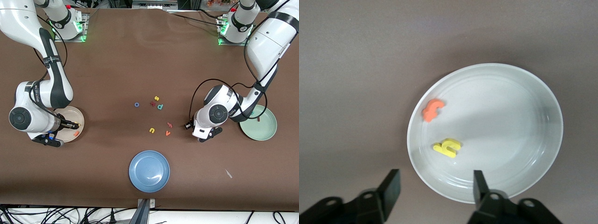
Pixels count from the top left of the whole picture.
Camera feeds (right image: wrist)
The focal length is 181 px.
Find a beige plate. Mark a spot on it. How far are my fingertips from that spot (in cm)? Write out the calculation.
Where the fingertips would meet: at (438, 178), depth ≈ 16.4 cm
Beige plate: at (509, 121), depth ≈ 24.1 cm
Ahead = object depth - fingertip depth = 24.1 - 16.4 = 7.7 cm
Right of the fingertips ≈ 9.1 cm
Down from the fingertips ≈ -4.9 cm
Straight-line distance = √(ahead² + right² + down²) = √(7.7² + 9.1² + (-4.9)²) = 12.9 cm
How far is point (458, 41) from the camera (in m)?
0.212
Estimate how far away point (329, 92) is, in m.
0.228
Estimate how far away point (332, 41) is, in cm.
20.8
